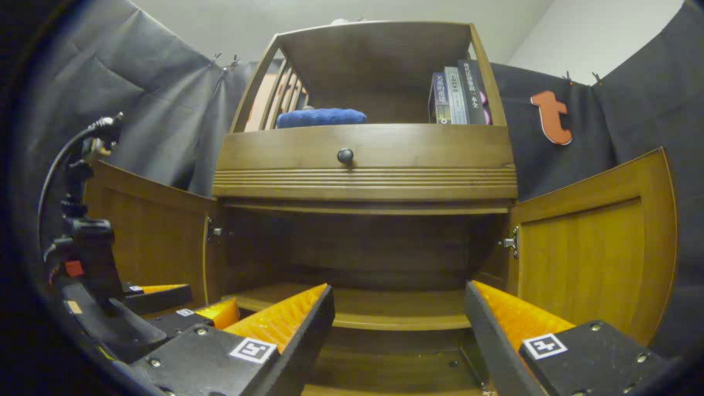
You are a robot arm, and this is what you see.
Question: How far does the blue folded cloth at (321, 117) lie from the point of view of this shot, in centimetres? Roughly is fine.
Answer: 43

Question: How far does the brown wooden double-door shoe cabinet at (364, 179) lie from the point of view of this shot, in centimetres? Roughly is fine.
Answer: 36

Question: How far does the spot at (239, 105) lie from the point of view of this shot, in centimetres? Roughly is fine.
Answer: 48

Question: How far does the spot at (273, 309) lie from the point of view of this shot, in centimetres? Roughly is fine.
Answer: 12

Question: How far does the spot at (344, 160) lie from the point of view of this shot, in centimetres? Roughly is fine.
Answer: 36

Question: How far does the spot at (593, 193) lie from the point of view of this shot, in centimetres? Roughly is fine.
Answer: 14

